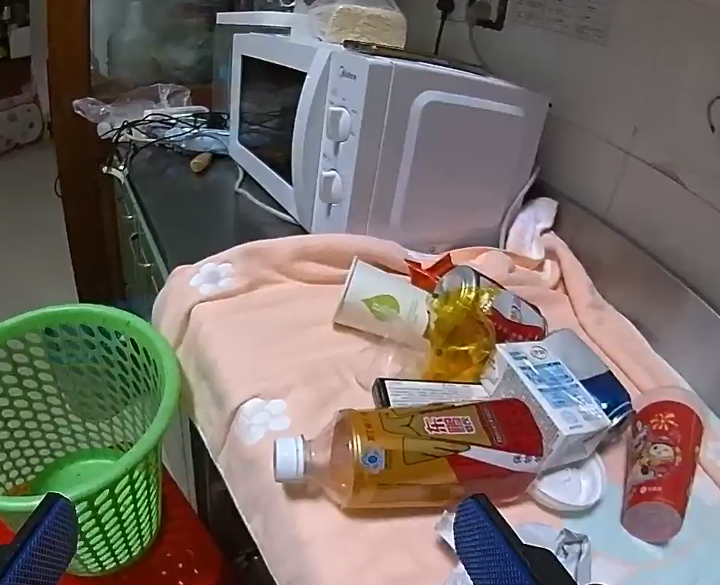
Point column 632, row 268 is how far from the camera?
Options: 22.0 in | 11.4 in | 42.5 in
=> 22.0 in
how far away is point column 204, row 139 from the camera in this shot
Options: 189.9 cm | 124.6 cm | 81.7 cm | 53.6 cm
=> 81.7 cm
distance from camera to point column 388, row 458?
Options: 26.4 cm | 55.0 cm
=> 26.4 cm
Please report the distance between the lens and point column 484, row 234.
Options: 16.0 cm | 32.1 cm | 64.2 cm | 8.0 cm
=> 64.2 cm
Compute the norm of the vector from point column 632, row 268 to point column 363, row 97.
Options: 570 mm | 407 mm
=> 407 mm
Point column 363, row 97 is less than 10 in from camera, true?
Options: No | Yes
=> No
